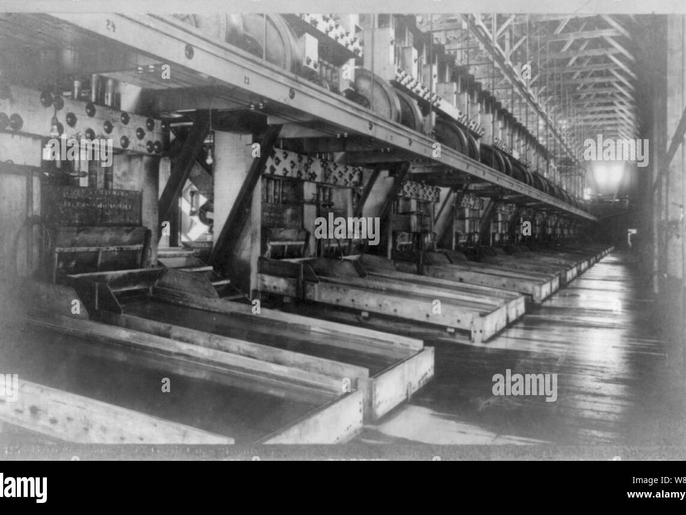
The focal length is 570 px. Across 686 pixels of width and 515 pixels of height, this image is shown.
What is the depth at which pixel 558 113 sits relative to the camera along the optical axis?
17.0 meters

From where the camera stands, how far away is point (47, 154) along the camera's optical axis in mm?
3329

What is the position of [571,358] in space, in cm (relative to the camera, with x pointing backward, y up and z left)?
(-409, -73, -165)

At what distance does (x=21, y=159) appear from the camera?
125 inches

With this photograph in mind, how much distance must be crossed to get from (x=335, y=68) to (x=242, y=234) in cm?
296

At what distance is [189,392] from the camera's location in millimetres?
2415

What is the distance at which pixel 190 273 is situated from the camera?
401cm

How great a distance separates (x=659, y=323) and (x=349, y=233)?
3.35m

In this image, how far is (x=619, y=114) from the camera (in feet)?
56.6

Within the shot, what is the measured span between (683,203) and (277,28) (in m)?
3.25

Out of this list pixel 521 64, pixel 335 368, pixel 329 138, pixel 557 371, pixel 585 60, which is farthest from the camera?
pixel 585 60

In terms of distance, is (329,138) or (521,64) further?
(521,64)

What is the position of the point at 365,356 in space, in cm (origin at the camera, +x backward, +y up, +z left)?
(-324, -56, -13)

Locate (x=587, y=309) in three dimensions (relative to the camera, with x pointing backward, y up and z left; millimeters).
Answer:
(-6725, -613, -2890)

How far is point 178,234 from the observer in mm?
6228

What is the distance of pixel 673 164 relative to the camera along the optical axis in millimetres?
5484

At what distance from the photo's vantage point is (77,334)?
296cm

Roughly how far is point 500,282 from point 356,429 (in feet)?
17.4

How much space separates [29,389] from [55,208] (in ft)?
5.43

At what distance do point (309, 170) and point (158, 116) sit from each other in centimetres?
200

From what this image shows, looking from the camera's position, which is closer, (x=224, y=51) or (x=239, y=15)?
(x=224, y=51)

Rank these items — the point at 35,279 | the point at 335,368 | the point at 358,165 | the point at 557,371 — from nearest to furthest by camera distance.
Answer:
the point at 335,368
the point at 35,279
the point at 557,371
the point at 358,165
